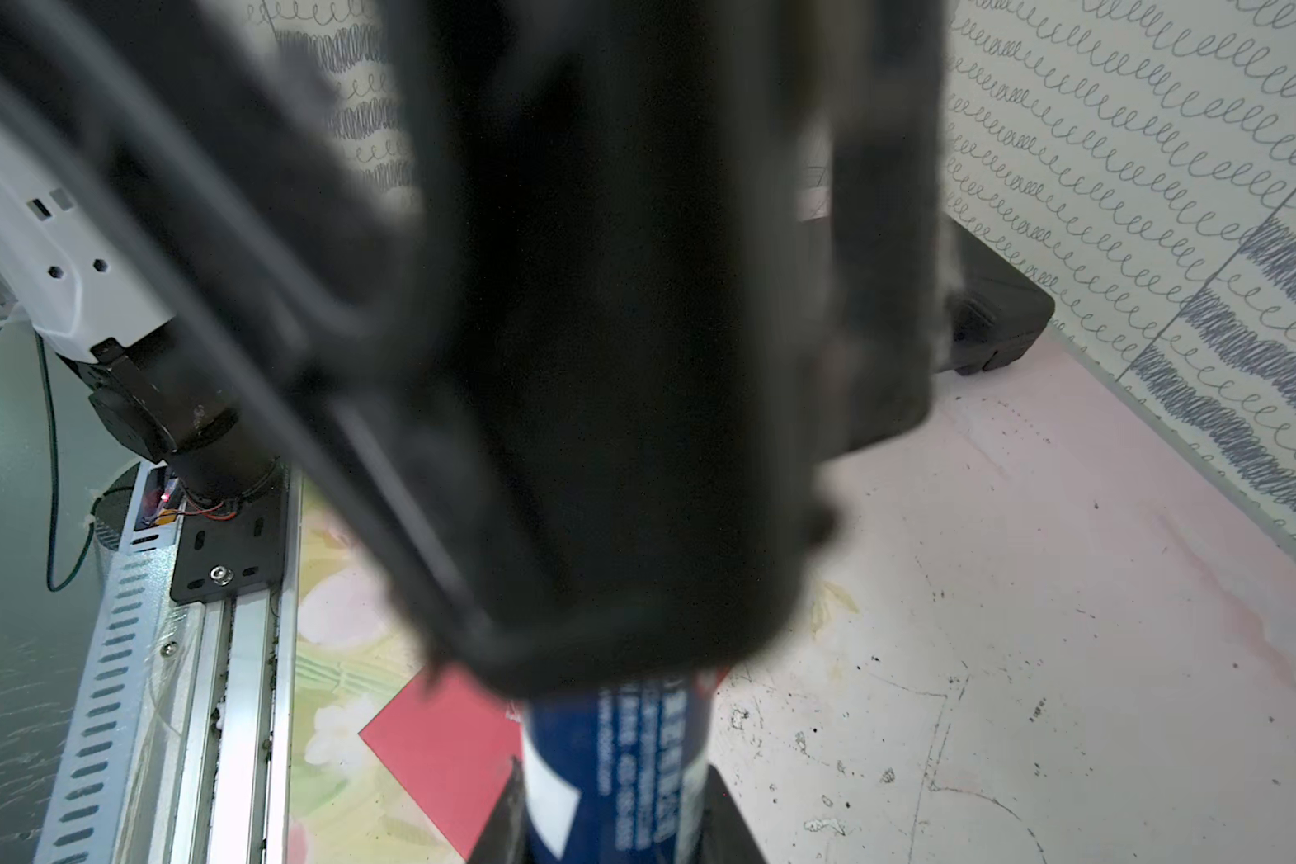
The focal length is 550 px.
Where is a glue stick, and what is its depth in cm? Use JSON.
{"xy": [616, 771], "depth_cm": 6.3}
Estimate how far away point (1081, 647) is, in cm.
36.9
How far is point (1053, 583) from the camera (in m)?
0.395
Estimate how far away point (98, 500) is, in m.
0.429
